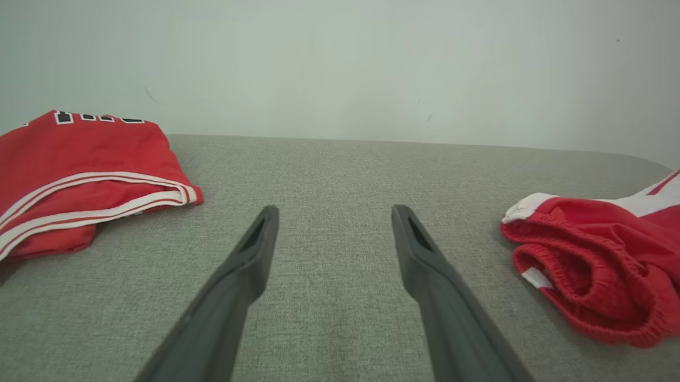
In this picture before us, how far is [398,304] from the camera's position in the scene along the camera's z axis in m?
0.189

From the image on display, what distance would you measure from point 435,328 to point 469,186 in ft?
0.899

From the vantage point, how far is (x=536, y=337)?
18.2 centimetres

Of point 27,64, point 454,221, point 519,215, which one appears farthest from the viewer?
point 27,64

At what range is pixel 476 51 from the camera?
0.543 m

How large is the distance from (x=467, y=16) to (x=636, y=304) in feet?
1.705

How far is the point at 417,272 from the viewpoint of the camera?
8.1 centimetres

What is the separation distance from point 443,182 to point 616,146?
0.668 meters

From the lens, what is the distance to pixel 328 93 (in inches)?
21.49

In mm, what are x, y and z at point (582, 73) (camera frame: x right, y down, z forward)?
(499, -242, 588)

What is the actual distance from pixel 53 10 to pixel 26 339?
558mm

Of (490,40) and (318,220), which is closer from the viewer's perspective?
(318,220)

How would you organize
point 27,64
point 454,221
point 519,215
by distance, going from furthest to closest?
point 27,64
point 454,221
point 519,215

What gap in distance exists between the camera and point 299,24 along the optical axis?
0.484 meters

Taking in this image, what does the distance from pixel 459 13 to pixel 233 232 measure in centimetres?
53.7

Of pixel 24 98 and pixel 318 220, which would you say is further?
pixel 24 98

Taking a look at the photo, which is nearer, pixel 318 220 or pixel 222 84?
pixel 318 220

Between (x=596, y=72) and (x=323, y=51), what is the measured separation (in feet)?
1.867

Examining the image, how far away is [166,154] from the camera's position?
11.07 inches

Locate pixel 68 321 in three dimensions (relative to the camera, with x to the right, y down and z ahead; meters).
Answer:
(-0.162, 0.078, 0.160)

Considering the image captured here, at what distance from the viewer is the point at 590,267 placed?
0.182m

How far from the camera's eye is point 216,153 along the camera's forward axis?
0.347m

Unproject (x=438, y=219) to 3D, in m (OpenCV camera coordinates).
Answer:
(0.086, 0.025, 0.259)
